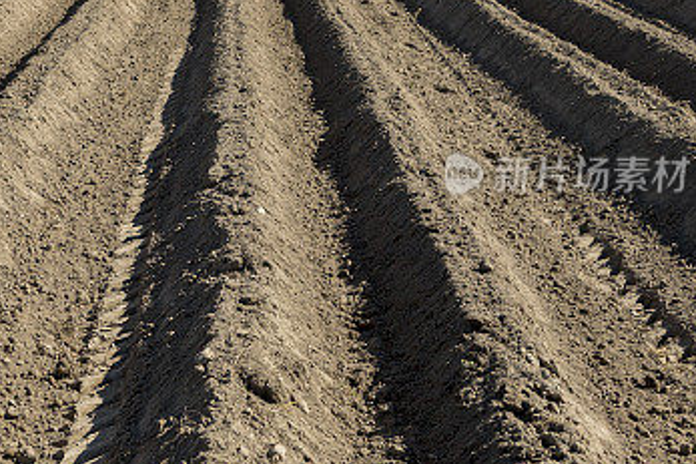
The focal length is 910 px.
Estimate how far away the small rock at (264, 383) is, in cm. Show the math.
Opposite edges: (242, 371), (287, 399)
Physical size: about 26.0 cm
Size in pixels = sqrt((287 - 242)^2 + (399 - 371)^2) = 53 px
Distance = focal length * physical size / size in pixels = 910 * 26.0 / 53 = 446.4 cm
